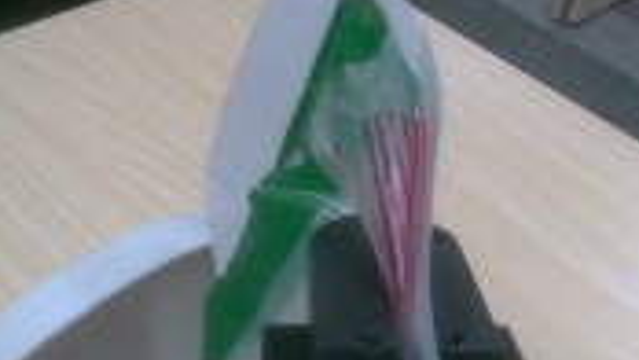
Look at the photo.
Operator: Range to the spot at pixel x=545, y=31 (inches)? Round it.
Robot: about 72 in
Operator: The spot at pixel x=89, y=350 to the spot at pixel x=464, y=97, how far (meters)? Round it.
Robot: about 0.39 m
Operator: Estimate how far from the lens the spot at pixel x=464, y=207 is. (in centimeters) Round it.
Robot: about 43 cm
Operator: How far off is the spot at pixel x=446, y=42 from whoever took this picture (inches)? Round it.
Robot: about 21 in
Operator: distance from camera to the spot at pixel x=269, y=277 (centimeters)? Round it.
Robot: about 13 cm
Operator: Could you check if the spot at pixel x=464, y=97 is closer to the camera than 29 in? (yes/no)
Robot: yes
